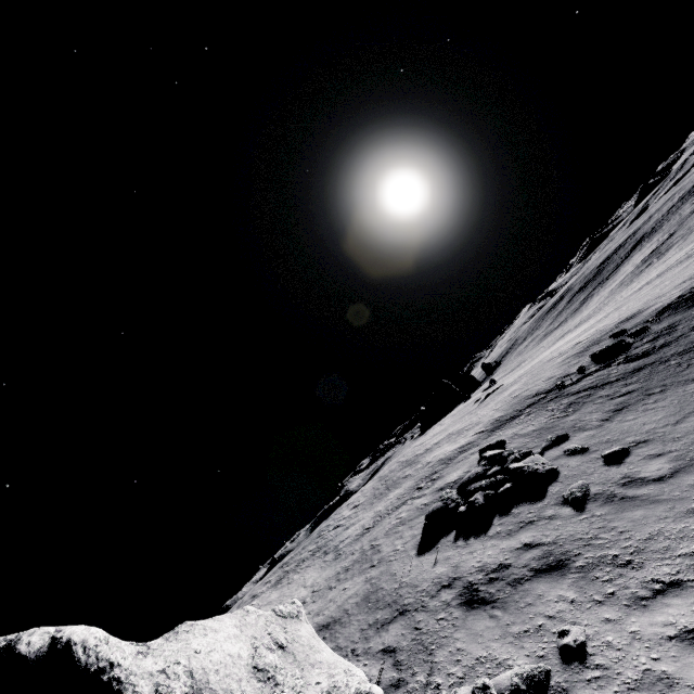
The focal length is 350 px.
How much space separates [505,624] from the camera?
6.81 meters

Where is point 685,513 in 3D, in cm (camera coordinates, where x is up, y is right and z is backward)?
(-333, 678, -694)

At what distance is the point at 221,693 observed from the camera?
17.4 ft

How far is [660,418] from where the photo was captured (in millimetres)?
10930

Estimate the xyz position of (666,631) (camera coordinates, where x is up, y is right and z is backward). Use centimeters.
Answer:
(-410, 460, -500)

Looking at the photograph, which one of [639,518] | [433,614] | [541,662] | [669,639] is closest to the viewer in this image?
[669,639]

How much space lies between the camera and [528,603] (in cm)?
699

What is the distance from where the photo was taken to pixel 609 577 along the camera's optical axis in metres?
6.48

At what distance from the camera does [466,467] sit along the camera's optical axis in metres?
16.8

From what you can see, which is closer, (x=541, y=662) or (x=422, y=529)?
(x=541, y=662)

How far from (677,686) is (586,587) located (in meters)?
2.34

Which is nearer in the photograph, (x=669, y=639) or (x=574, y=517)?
(x=669, y=639)

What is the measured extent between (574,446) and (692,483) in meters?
4.74

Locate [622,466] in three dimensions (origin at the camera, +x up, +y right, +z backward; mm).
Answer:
(-3324, 7655, -9625)

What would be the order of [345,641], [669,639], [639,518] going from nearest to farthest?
[669,639] → [639,518] → [345,641]

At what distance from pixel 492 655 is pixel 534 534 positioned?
3.67 metres

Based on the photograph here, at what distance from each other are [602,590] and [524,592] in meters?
1.56

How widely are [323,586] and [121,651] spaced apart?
12.1m

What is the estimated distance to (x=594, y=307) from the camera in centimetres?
5909

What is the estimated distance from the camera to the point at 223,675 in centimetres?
557

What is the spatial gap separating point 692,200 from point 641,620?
8656 cm

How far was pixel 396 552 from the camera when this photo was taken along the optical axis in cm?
1273

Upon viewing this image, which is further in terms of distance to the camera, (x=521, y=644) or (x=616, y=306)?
(x=616, y=306)
